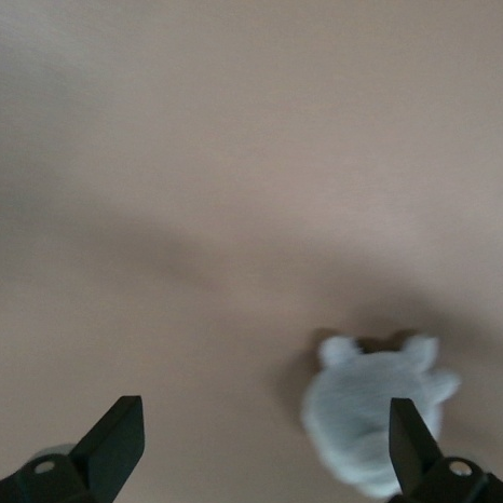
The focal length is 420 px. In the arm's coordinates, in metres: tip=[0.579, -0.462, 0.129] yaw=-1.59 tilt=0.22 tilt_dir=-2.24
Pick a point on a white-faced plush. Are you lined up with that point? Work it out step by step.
White-faced plush: pixel (345, 415)
Going straight down, the gripper lands at: (244, 314)
Offset right in the picture ≈ 0.060 m
Offset up in the picture ≈ -0.058 m
Picture right, in the arm's axes = (cos(yaw), sin(yaw)) = (cos(-1.59), sin(-1.59)) = (-0.019, -1.000)
Picture up, in the arm's axes = (-sin(yaw), cos(yaw)) = (1.000, -0.019)
Move = offset right · picture right + offset up · picture up = 0.060 · (-0.019, -1.000) + (-0.058) · (1.000, -0.019) = (-0.059, -0.059) m
Goal = tip + move = (0.579, -0.462) + (-0.059, -0.059) = (0.520, -0.521) m
Distance to move = √((-0.059)² + (-0.059)²) = 0.083 m
Lined up (within 0.02 m)? 0.083 ≥ 0.02, so no
